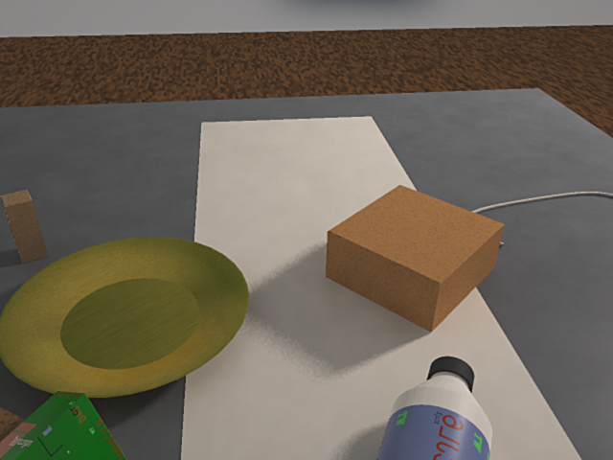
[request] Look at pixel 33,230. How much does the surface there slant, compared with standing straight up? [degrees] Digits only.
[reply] 0
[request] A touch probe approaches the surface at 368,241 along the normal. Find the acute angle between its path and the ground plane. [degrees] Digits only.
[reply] 90
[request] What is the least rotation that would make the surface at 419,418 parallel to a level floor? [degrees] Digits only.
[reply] 23
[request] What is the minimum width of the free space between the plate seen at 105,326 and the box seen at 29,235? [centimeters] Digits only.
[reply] 4.4
